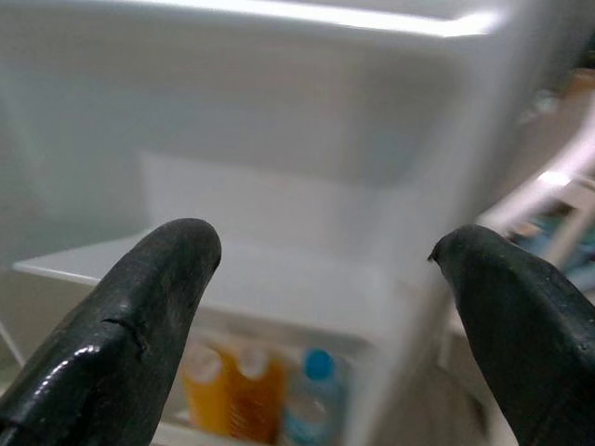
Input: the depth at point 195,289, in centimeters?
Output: From where the picture was taken, point 195,289 is about 9.1 cm away.
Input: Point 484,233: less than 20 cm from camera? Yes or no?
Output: yes
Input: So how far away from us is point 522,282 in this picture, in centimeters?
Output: The z-distance from the camera to point 522,282 is 7.0 cm.
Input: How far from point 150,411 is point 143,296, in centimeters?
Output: The segment joining point 143,296 and point 150,411 has a length of 2.3 cm.
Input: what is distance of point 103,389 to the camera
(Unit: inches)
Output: The camera is separated from point 103,389 by 2.1 in.
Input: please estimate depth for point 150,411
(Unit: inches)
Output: From the lens, point 150,411 is about 2.7 in away.
